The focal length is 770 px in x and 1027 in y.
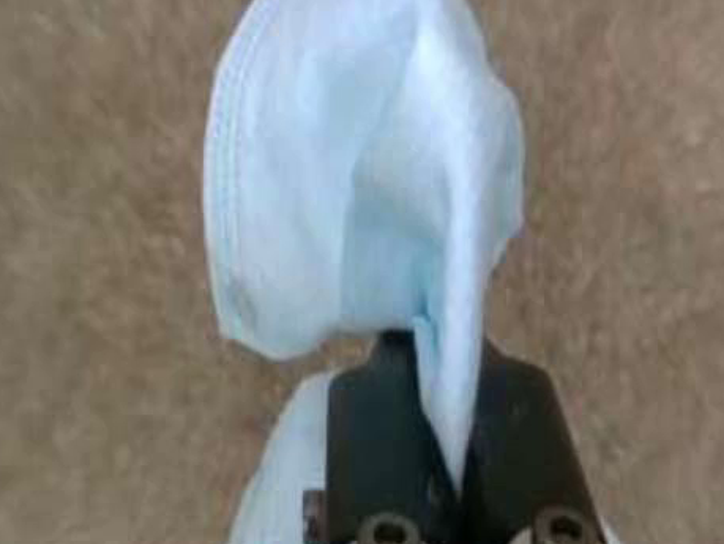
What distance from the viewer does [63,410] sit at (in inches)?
7.06

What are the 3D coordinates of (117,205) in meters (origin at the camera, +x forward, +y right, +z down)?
(0.181, -0.057, -0.011)

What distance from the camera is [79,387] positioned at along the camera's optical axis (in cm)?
17.9

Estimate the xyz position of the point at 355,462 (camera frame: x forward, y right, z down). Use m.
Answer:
(0.106, -0.001, 0.020)

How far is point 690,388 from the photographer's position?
162 millimetres

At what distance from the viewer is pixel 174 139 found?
7.10 inches

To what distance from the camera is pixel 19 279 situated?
0.601 ft

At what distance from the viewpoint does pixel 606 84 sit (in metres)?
0.168

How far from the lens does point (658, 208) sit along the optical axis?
0.542ft

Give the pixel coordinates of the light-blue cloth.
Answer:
(355, 145)

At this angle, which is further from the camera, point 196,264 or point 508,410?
point 196,264

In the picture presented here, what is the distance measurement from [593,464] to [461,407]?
66mm

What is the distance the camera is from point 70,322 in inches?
7.12

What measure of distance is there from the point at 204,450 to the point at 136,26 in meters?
0.076

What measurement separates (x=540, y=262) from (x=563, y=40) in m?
0.036

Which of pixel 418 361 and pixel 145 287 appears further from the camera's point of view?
pixel 145 287

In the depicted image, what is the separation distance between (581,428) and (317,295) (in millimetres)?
67
